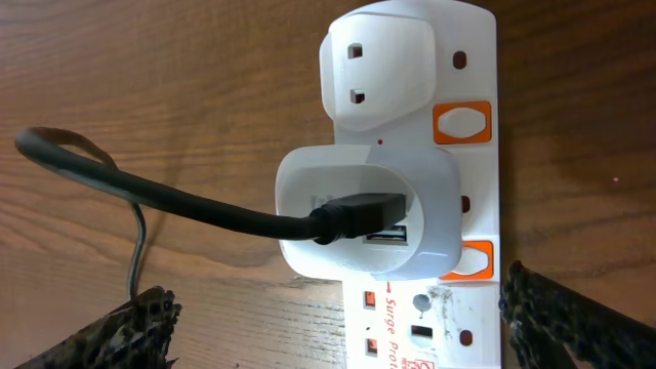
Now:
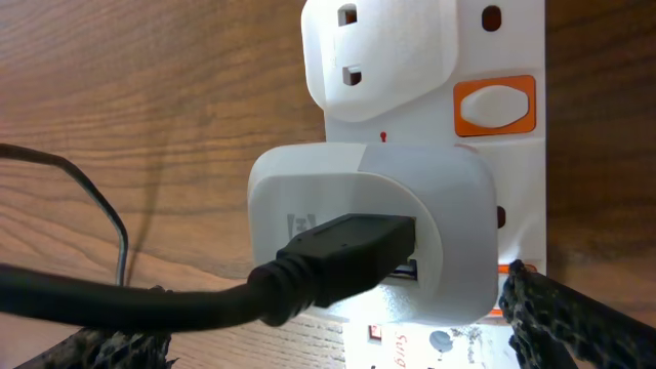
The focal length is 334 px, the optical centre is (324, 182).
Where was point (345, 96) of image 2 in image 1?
[352, 111]
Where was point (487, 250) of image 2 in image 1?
[454, 218]
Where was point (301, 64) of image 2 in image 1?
[312, 84]
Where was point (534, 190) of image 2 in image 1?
[490, 184]
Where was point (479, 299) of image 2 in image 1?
[450, 257]
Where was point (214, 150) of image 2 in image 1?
[231, 153]
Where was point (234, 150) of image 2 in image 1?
[249, 154]
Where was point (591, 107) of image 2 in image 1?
[532, 126]
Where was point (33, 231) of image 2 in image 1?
[41, 228]
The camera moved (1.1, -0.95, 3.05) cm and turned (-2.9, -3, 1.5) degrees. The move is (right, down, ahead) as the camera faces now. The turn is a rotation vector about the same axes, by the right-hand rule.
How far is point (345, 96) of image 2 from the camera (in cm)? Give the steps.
Match in image 1: (352, 111)
Lens distortion: small
Without the rotation = (352, 111) rotated by (2.9, 3, -1.5) degrees = (368, 92)
Shift in x = 368 − 345 = 23 px
Pixels from centre = 368 − 324 = 44 px
Depth = (focal length × move right − pixels from centre × move ahead) ÷ shift = (334 × 1.1 − 44 × 3.05) ÷ 23 = (367.4 − 134.2) ÷ 23 = 233.2 ÷ 23 = 10.1 cm
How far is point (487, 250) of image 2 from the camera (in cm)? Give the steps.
Match in image 1: (454, 218)
Lens distortion: small
Without the rotation = (454, 218) rotated by (2.9, 3, -1.5) degrees = (475, 198)
Shift in y = 198 − 250 = -52 px
Pixels from centre = 198 − 182 = 16 px
Depth = (focal length × move down − pixels from centre × move ahead) ÷ shift = (334 × (-0.95) − 16 × 3.05) ÷ (-52) = (-317.3 − 48.8) ÷ (-52) = -366.1 ÷ (-52) = 7.0 cm
